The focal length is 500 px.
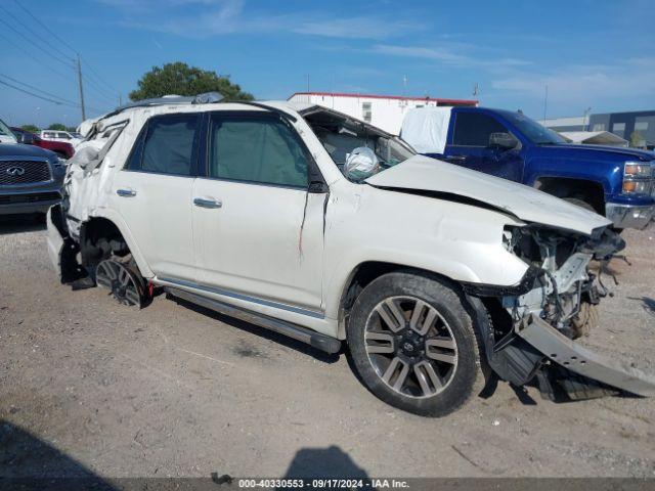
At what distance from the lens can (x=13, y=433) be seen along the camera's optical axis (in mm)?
2900

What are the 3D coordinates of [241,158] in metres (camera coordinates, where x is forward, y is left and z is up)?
(3.77, 0.66, 0.66)

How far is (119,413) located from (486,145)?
650 cm

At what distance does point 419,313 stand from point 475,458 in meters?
0.85

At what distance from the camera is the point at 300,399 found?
3.32m

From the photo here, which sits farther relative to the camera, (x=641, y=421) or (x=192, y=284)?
(x=192, y=284)

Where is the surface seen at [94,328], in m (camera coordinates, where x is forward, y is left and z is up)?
(4.42, 2.07, -0.74)

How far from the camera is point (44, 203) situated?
845 centimetres

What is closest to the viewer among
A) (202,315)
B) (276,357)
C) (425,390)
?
(425,390)

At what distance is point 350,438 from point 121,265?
9.77 ft

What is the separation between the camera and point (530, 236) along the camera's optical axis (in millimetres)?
3064

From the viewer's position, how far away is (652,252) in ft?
24.6

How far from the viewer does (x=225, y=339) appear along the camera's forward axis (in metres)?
4.23

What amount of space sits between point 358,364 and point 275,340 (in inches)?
45.9

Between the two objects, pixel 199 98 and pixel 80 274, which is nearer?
pixel 199 98

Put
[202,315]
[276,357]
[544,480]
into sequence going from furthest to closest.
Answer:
[202,315]
[276,357]
[544,480]

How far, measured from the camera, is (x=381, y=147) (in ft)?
14.7

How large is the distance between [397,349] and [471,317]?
512mm

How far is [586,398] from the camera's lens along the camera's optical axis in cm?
293

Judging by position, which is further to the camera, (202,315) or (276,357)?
(202,315)

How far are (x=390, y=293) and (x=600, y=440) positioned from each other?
1476 millimetres

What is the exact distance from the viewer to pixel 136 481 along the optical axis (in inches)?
99.7

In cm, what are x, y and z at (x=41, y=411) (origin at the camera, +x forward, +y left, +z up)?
(312, 180, -105)
